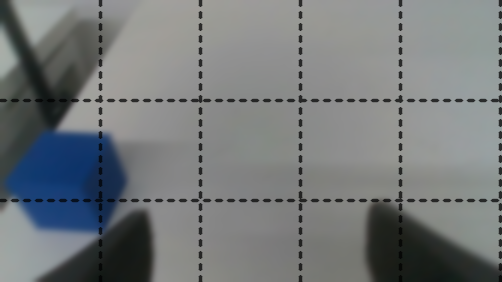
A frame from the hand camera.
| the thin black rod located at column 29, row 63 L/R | Left. |
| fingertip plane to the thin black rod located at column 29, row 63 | 30 cm. |
